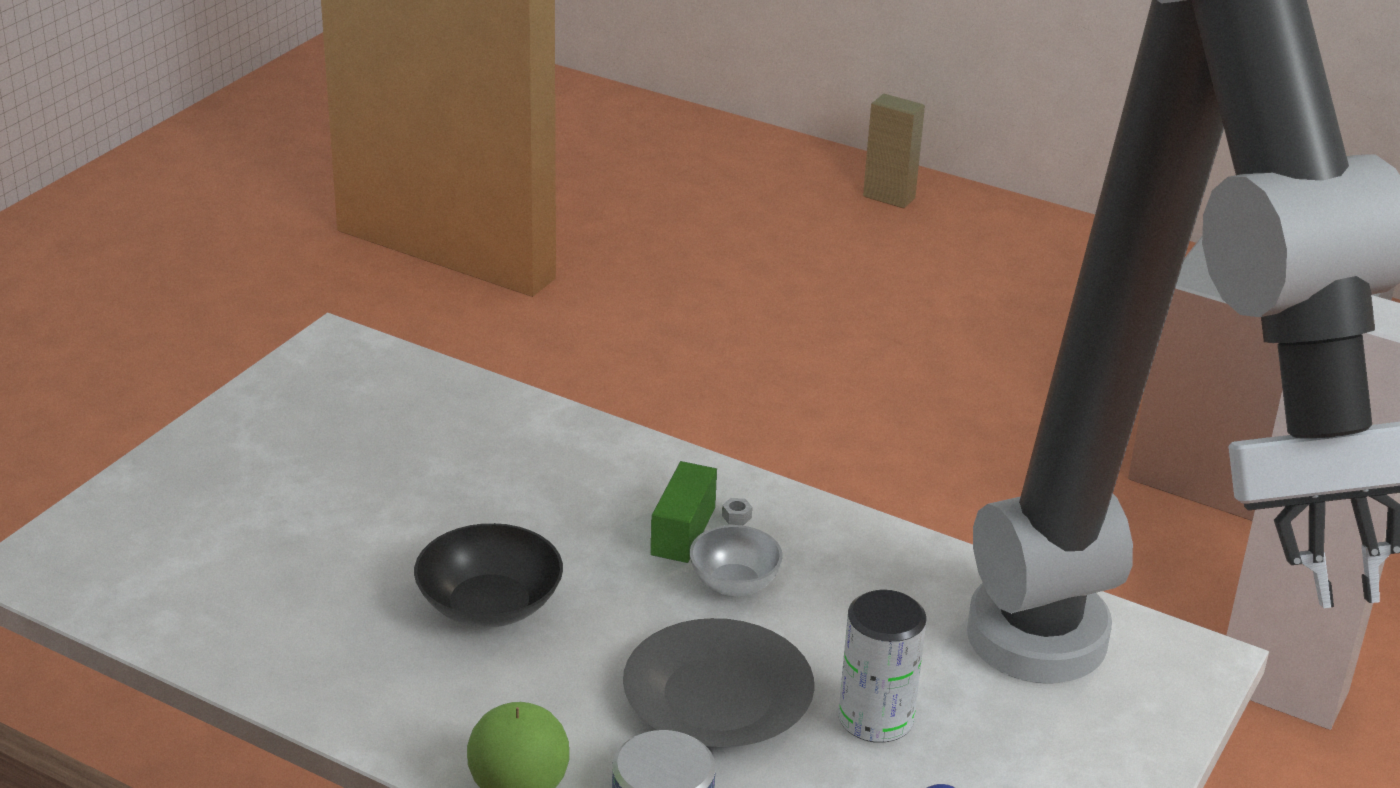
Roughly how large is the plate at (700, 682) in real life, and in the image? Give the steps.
Physical size ≈ 16.6 cm
Edge pixels: (623, 682), (813, 682)
Size in pixels = 813 - 623 = 190 px
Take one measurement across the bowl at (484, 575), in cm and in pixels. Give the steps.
Physical size ≈ 13.5 cm
Edge pixels: (414, 575), (561, 575)
Size in pixels = 561 - 414 = 147 px
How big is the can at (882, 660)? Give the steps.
Physical size ≈ 13.4 cm
Edge pixels: (875, 742), (889, 590)
Size in pixels = √((889 - 875)² + (742 - 590)²) = 153 px
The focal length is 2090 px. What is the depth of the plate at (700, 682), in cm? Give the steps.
Depth = focal length × physical size / size in pixels = 2090 × 16.6 / 190 = 182.6 cm
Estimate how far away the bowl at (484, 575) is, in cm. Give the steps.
Depth = focal length × physical size / size in pixels = 2090 × 13.5 / 147 = 191.9 cm
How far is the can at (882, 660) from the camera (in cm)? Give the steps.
Depth = focal length × physical size / size in pixels = 2090 × 13.4 / 153 = 183.0 cm
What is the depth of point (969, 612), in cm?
191.0
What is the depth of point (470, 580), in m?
1.955
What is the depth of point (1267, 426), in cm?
339.8
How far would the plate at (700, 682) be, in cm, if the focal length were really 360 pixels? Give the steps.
Depth = focal length × physical size / size in pixels = 360 × 16.6 / 190 = 31.5 cm
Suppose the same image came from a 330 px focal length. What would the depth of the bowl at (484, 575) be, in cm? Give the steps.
Depth = focal length × physical size / size in pixels = 330 × 13.5 / 147 = 30.3 cm
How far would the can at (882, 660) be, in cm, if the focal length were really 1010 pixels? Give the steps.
Depth = focal length × physical size / size in pixels = 1010 × 13.4 / 153 = 88.5 cm
